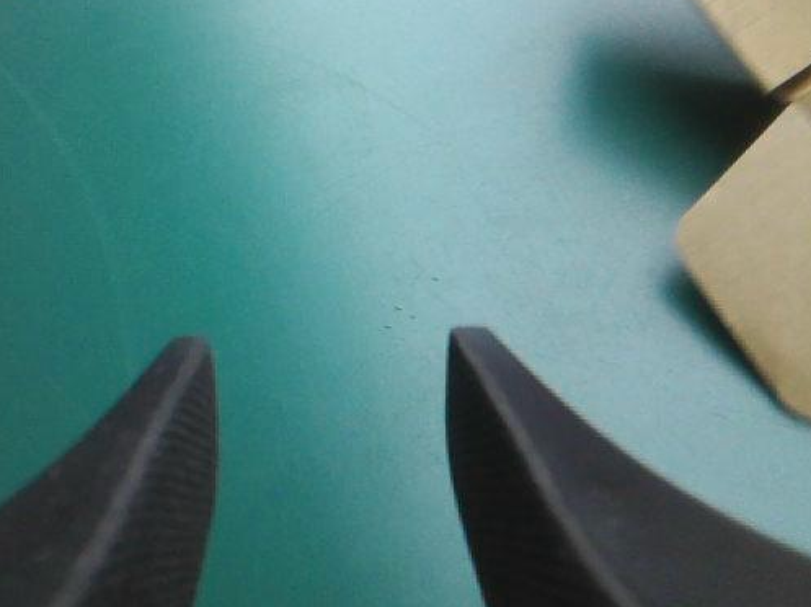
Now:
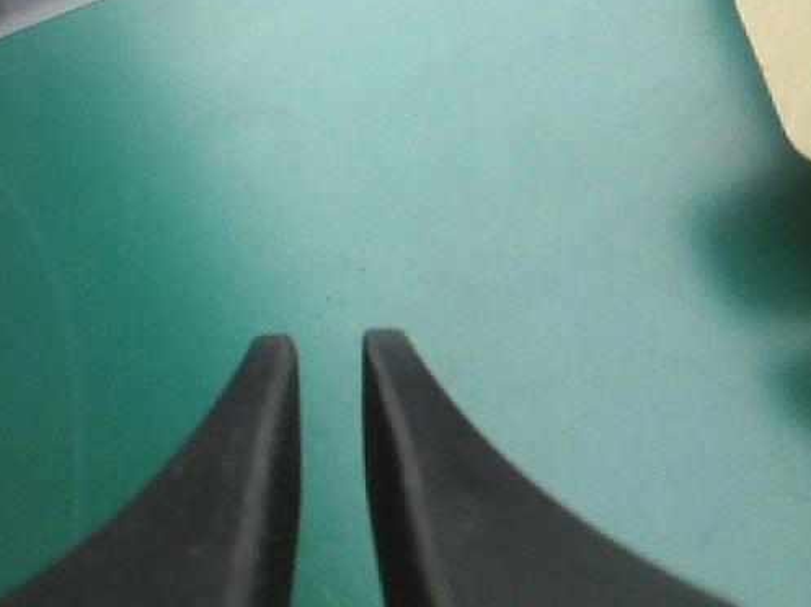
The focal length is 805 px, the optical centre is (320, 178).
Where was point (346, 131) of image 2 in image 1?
[425, 112]
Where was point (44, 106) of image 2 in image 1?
[96, 53]
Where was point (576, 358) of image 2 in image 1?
[672, 409]
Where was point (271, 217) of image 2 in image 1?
[338, 207]
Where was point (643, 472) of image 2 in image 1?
hidden
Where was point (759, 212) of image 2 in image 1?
out of view
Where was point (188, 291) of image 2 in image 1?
[246, 283]
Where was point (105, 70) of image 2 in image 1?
[162, 16]
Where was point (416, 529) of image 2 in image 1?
on the gripper
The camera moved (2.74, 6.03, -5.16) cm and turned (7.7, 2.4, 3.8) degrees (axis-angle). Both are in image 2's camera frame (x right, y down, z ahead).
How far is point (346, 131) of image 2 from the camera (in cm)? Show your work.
In image 1: (425, 112)
Lens distortion: small
Without the rotation = (425, 112) rotated by (-7.7, -2.4, -3.8) degrees = (390, 215)
Shift in y = 215 - 131 = 84 px
Pixels from centre = 215 - 178 = 37 px
Depth = (focal length · move down - pixels from centre · move ahead) / shift = (805 · 6.03 - 37 · (-5.16)) / 84 = (4854.15 - (-190.92)) / 84 = 5045.07 / 84 = 60.1 cm
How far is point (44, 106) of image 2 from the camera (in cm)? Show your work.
In image 1: (96, 53)
Lens distortion: small
Without the rotation = (96, 53) rotated by (-7.7, -2.4, -3.8) degrees = (58, 177)
Shift in y = 177 - 106 = 71 px
Pixels from centre = 177 - 178 = -1 px
Depth = (focal length · move down - pixels from centre · move ahead) / shift = (805 · 6.03 - (-1) · (-5.16)) / 71 = (4854.15 - 5.16) / 71 = 4848.99 / 71 = 68.3 cm
